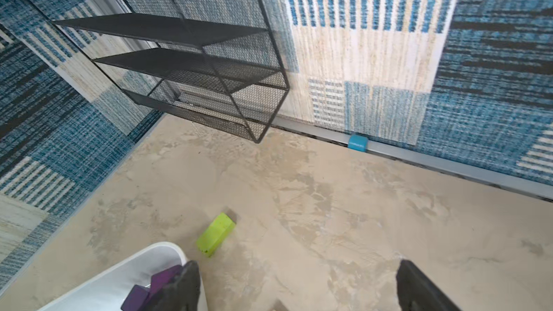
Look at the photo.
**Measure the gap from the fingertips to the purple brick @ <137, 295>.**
357 mm

